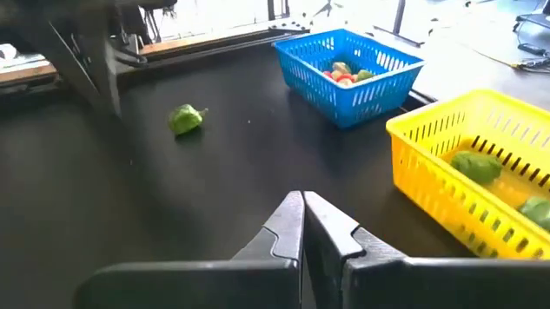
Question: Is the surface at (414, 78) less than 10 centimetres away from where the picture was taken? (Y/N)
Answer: N

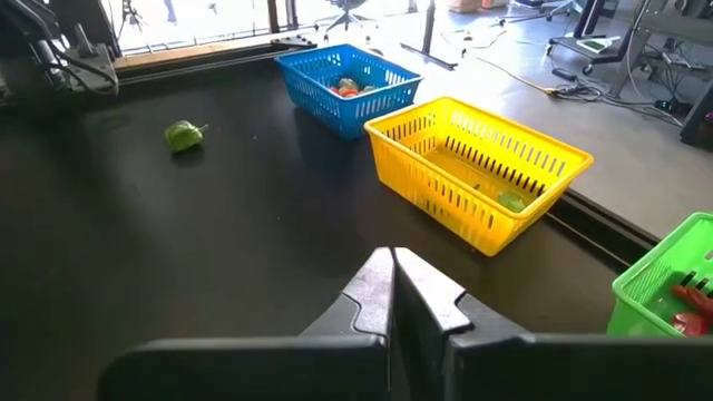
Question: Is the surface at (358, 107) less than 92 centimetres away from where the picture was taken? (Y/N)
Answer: Y

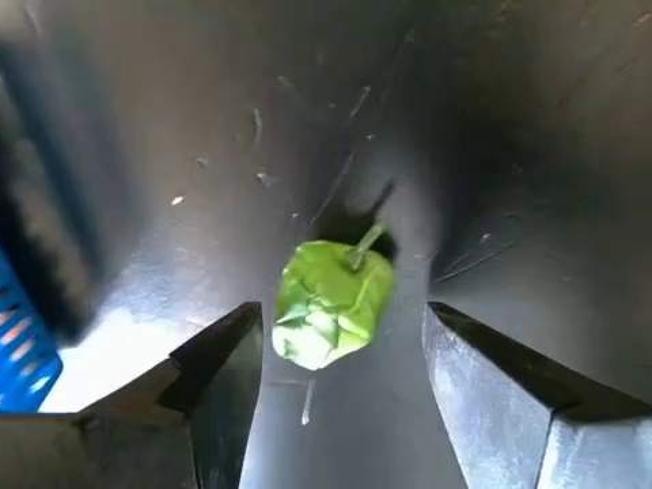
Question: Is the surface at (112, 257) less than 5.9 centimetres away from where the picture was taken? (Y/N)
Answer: N

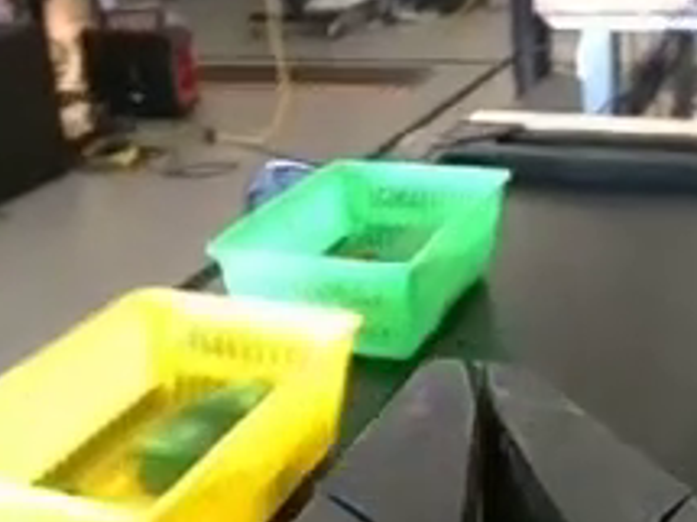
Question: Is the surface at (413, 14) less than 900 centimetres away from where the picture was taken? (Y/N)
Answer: Y

